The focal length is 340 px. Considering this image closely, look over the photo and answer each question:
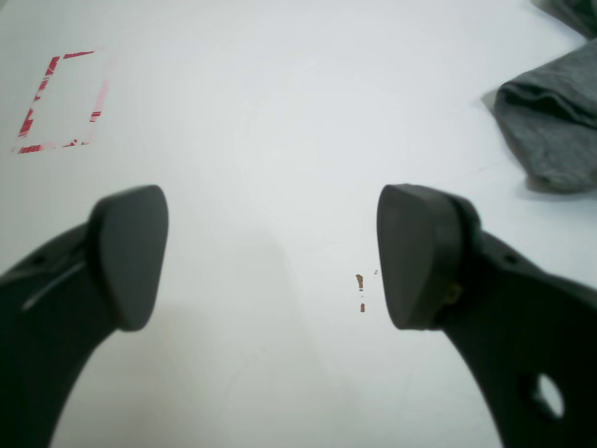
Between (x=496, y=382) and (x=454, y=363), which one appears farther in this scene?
(x=454, y=363)

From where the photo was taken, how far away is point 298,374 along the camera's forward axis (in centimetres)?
17.3

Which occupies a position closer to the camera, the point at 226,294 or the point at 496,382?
the point at 496,382

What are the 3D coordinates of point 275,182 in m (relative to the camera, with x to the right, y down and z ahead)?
(-0.017, -0.030, 0.240)

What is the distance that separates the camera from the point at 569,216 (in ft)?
0.676

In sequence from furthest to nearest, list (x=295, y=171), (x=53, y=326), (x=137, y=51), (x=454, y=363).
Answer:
(x=137, y=51) > (x=295, y=171) > (x=454, y=363) > (x=53, y=326)

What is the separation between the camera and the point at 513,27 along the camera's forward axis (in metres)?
0.299

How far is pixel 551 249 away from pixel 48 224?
1.137 feet

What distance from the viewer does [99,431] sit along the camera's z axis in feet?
0.573

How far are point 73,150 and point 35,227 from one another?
0.081 m

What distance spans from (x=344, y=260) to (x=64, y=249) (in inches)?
6.06

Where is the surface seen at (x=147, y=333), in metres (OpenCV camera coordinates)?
(-0.092, 0.066, 0.198)

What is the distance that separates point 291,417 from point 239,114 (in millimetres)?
227

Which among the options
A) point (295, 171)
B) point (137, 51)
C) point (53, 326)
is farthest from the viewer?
point (137, 51)

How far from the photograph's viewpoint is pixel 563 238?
0.199 m

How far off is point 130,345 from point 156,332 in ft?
0.056

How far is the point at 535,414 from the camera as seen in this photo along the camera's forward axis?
0.209 ft

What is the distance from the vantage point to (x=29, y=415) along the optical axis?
57 mm

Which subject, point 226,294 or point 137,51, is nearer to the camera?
point 226,294

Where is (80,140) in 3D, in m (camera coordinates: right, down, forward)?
(-0.204, -0.078, 0.305)

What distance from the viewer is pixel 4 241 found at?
25.6 cm

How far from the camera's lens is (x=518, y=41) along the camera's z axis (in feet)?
0.953

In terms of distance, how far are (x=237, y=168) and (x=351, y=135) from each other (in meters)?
0.089
